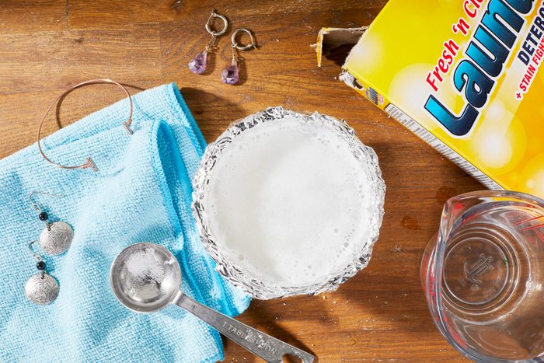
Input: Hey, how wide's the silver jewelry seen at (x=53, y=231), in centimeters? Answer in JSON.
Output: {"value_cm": 2.0}
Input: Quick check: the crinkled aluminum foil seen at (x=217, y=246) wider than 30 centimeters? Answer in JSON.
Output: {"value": false}
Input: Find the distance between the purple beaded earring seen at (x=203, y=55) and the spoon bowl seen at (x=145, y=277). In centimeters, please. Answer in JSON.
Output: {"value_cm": 14.5}
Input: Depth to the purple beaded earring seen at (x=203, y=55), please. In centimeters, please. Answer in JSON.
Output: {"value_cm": 48.5}
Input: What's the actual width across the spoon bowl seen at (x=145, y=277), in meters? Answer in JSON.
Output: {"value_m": 0.044}
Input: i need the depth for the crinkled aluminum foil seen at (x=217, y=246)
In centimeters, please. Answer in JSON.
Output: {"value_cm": 43.5}
